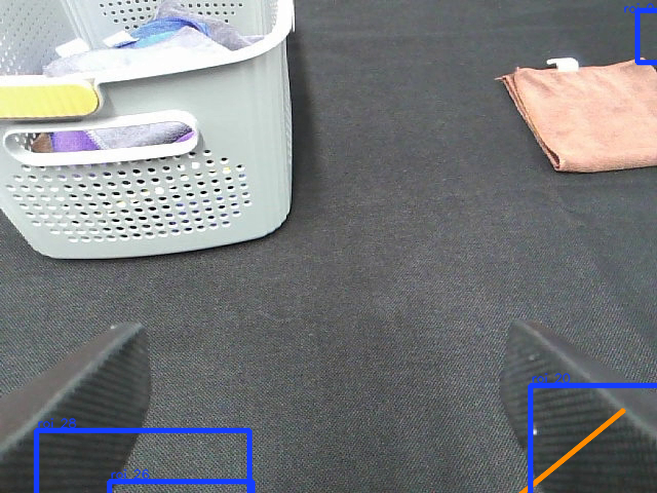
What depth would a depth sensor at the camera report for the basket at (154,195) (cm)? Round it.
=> 36
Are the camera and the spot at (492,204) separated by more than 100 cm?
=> nope
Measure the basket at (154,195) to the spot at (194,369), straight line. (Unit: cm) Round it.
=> 13
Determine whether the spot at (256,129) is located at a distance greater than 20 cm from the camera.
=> yep
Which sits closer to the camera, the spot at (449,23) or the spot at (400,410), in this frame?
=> spot at (400,410)
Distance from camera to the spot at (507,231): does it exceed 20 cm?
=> yep
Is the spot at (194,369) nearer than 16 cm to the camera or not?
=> nope
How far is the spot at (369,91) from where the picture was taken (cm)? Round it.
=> 57
